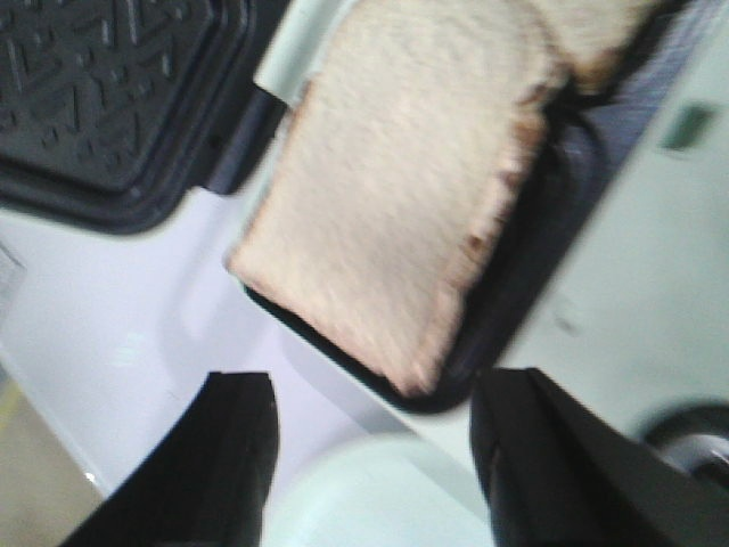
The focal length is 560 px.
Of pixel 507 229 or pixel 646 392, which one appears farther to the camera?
pixel 507 229

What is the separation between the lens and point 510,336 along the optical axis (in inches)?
7.70

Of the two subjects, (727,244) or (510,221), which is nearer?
(727,244)

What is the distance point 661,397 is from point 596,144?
8.3 cm

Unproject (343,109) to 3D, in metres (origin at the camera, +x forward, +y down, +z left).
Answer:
(0.206, -0.055, 0.006)

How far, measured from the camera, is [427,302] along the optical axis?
0.638ft

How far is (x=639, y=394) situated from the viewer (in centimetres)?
17.5

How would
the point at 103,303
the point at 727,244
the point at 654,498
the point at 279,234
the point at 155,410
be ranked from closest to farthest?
the point at 654,498, the point at 727,244, the point at 279,234, the point at 155,410, the point at 103,303

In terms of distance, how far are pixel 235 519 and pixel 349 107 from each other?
15.6 centimetres

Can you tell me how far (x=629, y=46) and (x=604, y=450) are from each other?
155 mm

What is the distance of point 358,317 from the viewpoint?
20.7 cm

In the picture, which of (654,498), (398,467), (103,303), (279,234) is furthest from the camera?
(103,303)

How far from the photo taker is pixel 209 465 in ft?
0.271

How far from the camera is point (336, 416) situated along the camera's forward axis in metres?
0.289

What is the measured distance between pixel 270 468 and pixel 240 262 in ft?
0.466

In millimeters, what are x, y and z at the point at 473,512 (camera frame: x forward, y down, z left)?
(246, 109, -49)

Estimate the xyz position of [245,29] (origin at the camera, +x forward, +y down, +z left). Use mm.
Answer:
(239, -98, 49)

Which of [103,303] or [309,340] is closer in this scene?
[309,340]

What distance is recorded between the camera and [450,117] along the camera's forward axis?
0.194 metres

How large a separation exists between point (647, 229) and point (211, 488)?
15.6 cm

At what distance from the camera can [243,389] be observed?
0.336 feet

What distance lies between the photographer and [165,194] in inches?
9.70

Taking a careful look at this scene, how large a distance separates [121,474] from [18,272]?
0.189 metres
